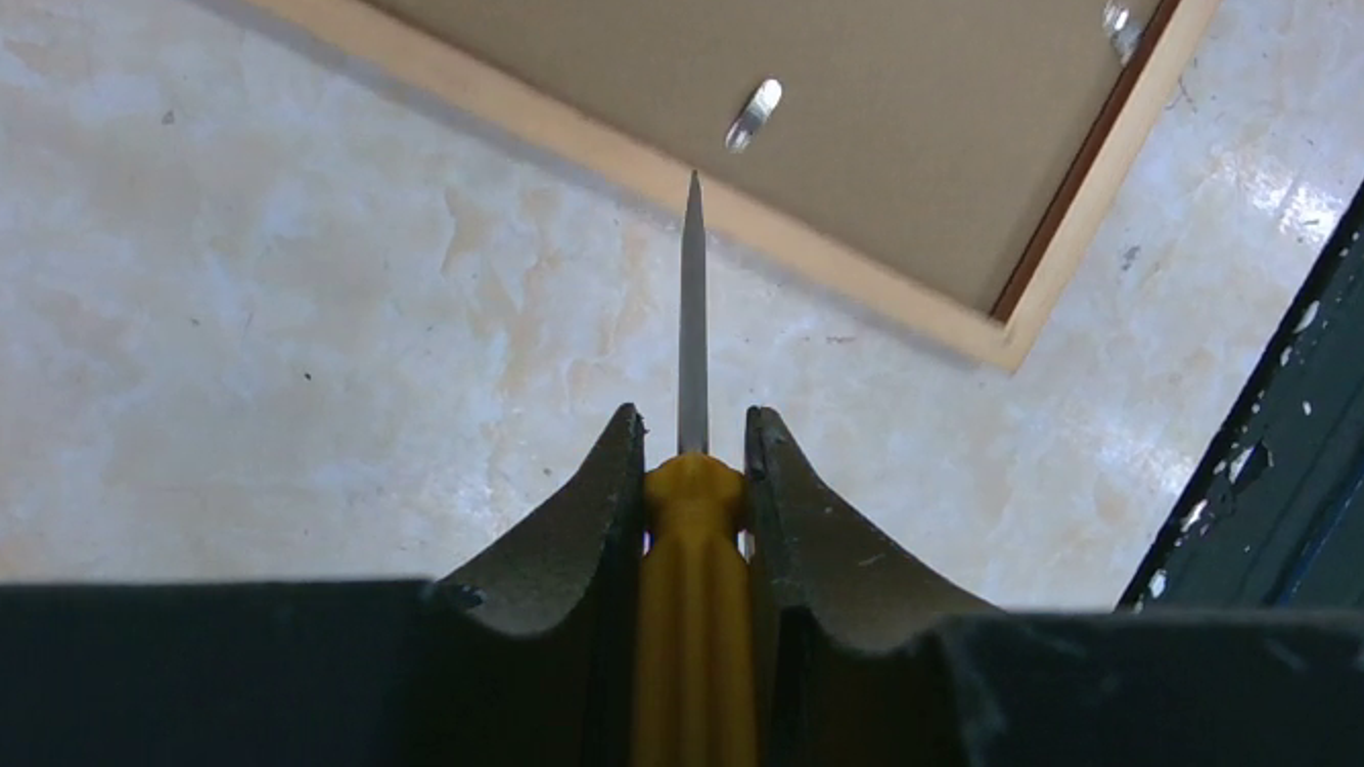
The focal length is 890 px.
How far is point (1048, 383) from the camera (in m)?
0.342
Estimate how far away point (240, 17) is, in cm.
26.0
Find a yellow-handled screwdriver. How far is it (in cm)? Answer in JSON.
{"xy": [698, 645], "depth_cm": 9.3}
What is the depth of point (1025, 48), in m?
0.302
